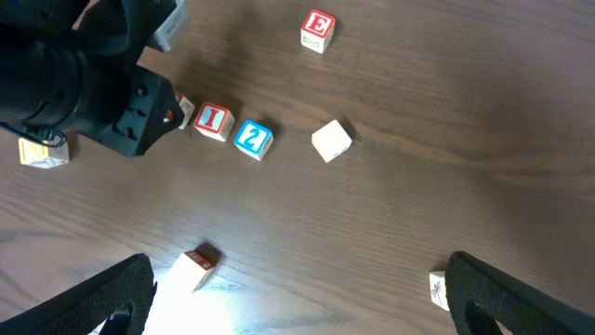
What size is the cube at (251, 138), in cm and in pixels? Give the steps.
True size: about 3.5 cm
Edge pixels: (239, 131), (268, 148)
Apparent size = sqrt((268 - 239)^2 + (148 - 131)^2) = 34 px
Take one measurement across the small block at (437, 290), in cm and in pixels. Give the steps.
True size: about 3.2 cm
Edge pixels: (435, 272), (440, 306)
Apparent size = sqrt((440 - 435)^2 + (306 - 272)^2) = 34 px
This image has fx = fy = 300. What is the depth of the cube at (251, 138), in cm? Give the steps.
Distance = focal length * true size / apparent size = 300 * 3.5 / 34 = 30.9 cm
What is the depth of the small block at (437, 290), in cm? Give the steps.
Distance = focal length * true size / apparent size = 300 * 3.2 / 34 = 28.2 cm
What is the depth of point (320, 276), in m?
0.314
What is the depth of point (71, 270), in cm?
32.3
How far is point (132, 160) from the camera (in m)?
0.345
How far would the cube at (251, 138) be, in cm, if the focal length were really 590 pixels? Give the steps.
Distance = focal length * true size / apparent size = 590 * 3.5 / 34 = 60.7 cm
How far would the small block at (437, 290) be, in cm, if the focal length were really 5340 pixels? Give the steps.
Distance = focal length * true size / apparent size = 5340 * 3.2 / 34 = 502.6 cm
